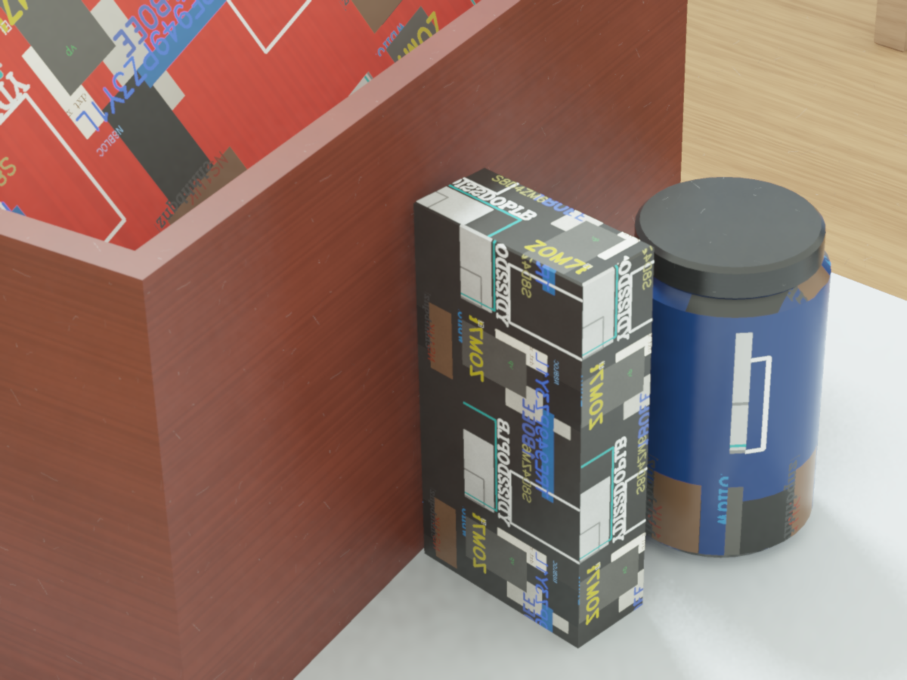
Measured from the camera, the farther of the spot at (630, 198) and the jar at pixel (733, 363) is the spot at (630, 198).
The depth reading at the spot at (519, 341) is 90.5 cm.
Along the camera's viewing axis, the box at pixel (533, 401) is 91.3 cm out.
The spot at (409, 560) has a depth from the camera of 100.6 cm.
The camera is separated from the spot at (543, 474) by 92.7 cm.
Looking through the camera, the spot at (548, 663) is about 95.1 cm away.
